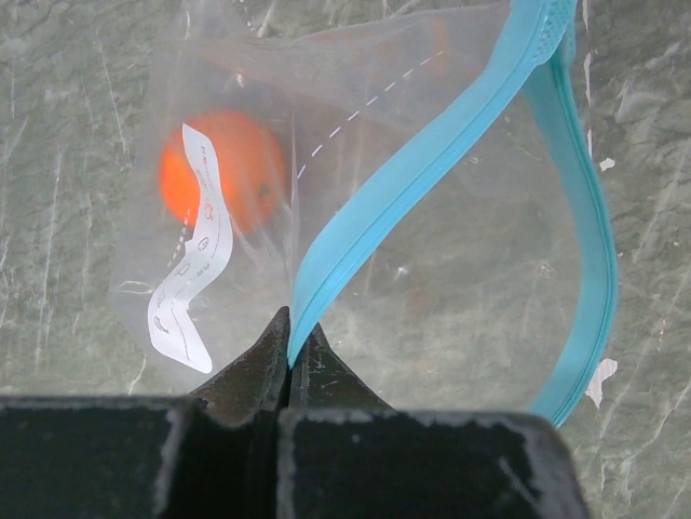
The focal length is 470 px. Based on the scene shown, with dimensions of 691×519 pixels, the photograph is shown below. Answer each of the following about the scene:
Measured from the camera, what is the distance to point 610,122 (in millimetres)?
274

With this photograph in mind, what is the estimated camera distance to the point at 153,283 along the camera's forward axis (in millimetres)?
356

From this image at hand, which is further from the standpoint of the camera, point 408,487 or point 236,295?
point 236,295

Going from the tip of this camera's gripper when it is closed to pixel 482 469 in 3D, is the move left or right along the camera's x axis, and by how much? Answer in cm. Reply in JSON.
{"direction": "right", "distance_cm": 2.4}

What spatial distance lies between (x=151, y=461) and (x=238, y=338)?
1.075 feet

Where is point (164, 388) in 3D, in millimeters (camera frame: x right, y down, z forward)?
(-149, 106, 373)

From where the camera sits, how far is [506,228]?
29.6 cm

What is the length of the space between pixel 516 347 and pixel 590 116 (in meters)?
0.147

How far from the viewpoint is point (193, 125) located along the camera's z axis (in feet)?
1.056

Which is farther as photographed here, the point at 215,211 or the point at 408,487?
the point at 215,211

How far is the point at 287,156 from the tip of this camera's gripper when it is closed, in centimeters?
18.8

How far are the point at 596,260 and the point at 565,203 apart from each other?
0.039 meters

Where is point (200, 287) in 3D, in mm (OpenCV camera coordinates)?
(-109, 21, 343)

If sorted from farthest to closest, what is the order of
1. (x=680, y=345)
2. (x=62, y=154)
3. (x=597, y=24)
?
(x=62, y=154) → (x=680, y=345) → (x=597, y=24)

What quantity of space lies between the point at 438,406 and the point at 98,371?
28.1cm

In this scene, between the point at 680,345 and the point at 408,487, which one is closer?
the point at 408,487

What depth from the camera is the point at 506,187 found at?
0.958ft

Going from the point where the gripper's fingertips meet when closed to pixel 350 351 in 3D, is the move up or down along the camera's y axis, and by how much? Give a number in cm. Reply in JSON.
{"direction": "down", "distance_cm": 4.7}

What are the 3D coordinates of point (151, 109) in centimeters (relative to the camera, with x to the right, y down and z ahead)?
(-14.1, -10.9, 33.0)

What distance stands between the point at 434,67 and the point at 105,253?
0.280 metres

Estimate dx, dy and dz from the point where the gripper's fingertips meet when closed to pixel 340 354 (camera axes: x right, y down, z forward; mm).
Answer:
(11, 49, 186)

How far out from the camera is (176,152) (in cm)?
32.4

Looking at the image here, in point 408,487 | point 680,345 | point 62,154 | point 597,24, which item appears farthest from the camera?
point 62,154

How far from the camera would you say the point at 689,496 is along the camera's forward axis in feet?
0.996

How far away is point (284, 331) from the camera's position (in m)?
0.118

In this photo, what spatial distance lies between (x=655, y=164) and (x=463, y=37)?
5.20 inches

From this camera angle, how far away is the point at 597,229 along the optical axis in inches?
11.25
